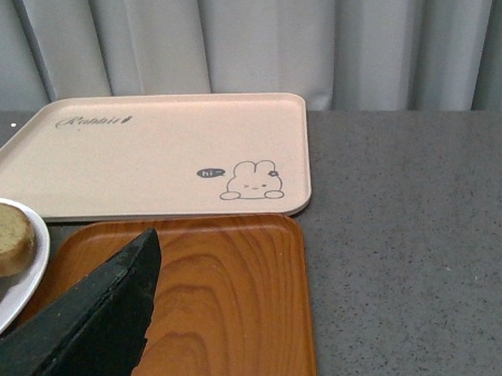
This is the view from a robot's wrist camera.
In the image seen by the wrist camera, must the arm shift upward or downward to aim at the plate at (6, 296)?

down

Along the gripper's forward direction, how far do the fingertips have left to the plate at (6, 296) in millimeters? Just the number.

159

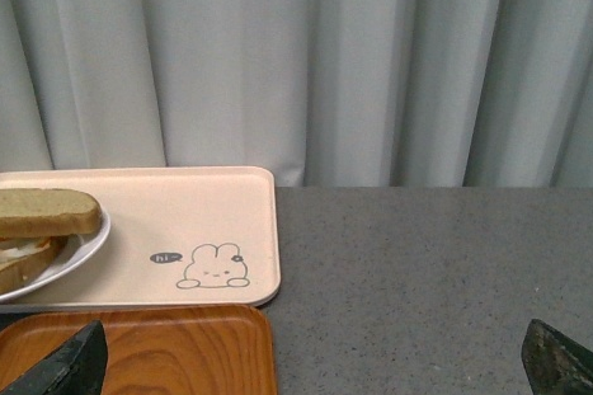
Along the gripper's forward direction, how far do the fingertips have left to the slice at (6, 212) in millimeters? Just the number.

324

